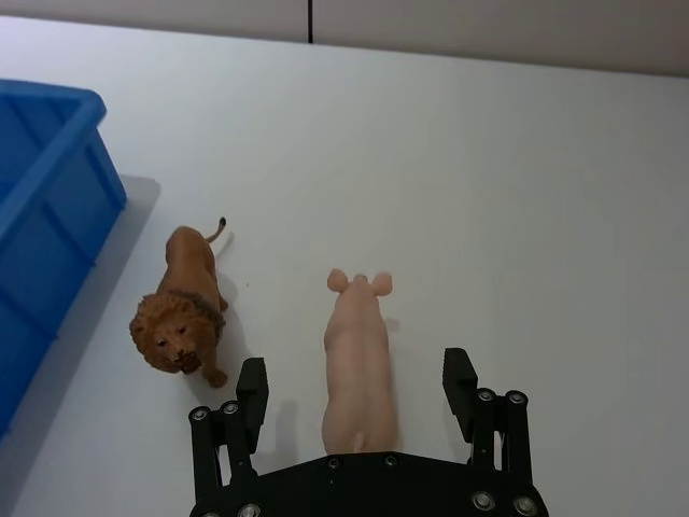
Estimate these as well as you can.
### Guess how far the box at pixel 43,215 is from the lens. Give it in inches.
~8.0 in

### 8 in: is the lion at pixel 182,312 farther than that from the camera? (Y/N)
N

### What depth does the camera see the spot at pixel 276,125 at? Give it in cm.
~34.8 cm

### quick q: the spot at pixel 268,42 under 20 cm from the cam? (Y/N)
N

